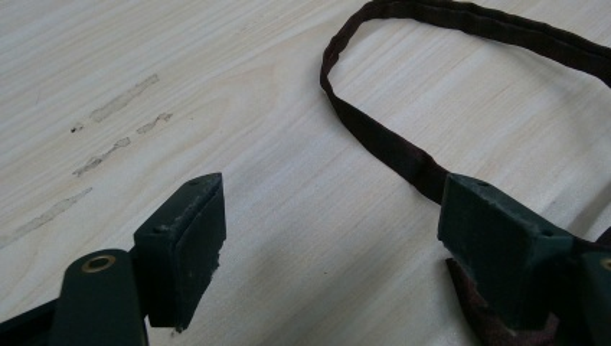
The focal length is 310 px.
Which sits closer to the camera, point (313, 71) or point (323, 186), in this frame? point (323, 186)
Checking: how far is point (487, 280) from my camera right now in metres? 0.074 meters
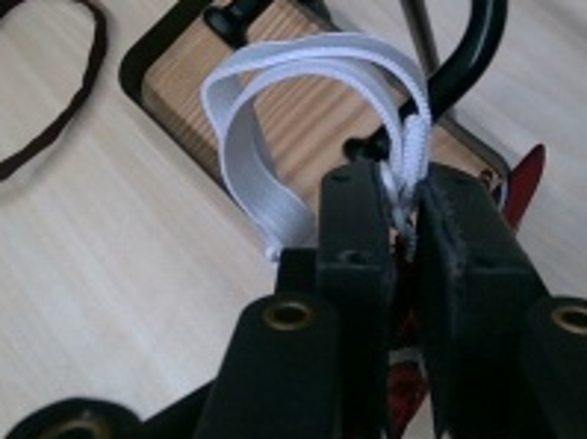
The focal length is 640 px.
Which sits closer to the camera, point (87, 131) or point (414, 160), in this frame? point (414, 160)
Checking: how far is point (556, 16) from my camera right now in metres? 0.314 meters
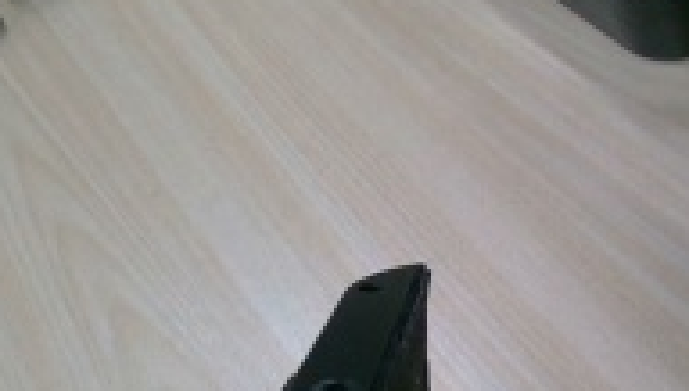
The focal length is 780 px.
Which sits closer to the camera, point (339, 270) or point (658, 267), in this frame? point (658, 267)
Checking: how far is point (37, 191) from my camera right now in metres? 0.298 meters
